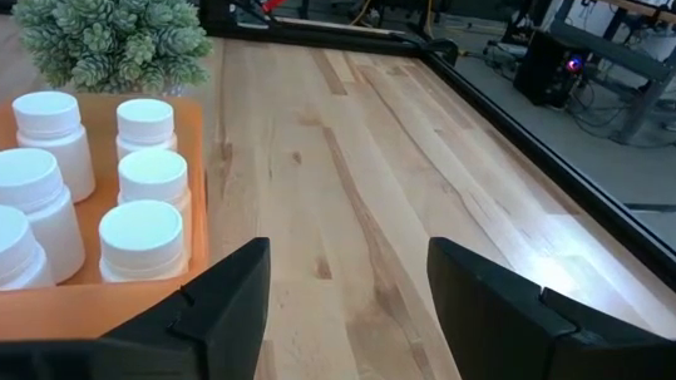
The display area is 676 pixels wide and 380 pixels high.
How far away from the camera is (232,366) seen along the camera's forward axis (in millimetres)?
72

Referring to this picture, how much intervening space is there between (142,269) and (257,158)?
221mm

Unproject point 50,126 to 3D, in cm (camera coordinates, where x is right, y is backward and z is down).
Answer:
(-18.2, -24.9, -4.1)

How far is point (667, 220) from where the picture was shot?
86.60 inches

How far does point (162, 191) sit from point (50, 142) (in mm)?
107

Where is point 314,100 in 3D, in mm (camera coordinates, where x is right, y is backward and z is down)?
(-31, -516, -112)

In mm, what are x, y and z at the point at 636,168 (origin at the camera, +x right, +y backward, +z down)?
(1906, -2679, -136)

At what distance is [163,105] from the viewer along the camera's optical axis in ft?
0.798

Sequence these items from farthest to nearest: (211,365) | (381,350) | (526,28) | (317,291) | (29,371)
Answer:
(526,28) > (317,291) > (381,350) > (211,365) > (29,371)

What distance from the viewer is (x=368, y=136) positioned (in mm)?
462

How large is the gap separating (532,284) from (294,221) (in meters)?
0.249

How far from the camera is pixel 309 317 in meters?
0.246

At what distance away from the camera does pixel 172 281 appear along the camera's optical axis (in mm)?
170

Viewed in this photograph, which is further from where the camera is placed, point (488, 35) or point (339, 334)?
point (488, 35)

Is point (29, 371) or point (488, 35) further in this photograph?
point (488, 35)

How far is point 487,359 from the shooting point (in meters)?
0.080

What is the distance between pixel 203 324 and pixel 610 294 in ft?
1.132

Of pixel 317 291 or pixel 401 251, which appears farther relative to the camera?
pixel 401 251

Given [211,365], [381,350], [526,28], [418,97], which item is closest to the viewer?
[211,365]

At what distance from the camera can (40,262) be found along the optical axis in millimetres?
178

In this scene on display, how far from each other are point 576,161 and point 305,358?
9.266 ft

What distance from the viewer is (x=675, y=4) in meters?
2.944

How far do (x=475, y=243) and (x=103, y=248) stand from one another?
27.0 centimetres
